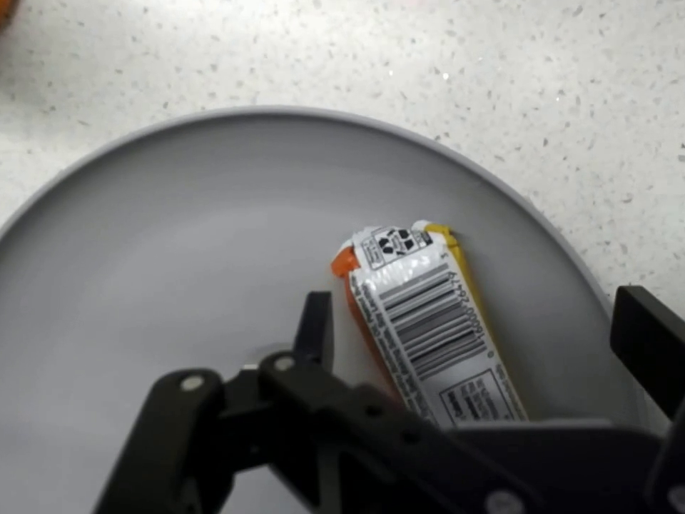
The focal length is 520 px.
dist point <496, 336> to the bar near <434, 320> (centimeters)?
3.5
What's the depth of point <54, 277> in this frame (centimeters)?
20.2
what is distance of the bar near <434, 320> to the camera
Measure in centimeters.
16.9
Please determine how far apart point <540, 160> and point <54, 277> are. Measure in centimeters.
18.5
